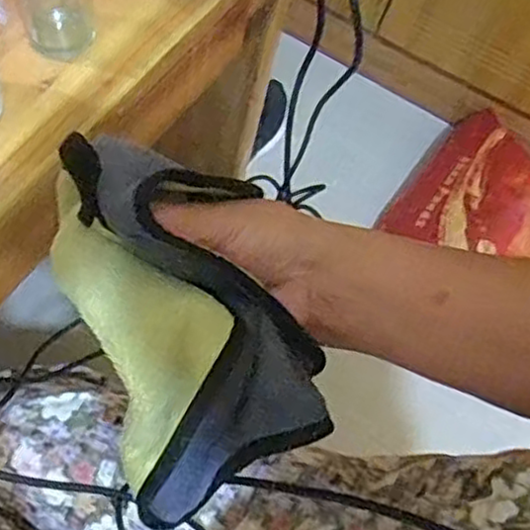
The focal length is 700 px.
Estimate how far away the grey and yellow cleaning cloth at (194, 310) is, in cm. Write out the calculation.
Edges: (68, 134), (197, 511)
Physical size: about 18.0 cm
Size in the image = sqrt((197 - 68)^2 + (511 - 134)^2) = 398 px
Depth = focal length * physical size / size in the image = 700 * 18.0 / 398 = 31.7 cm
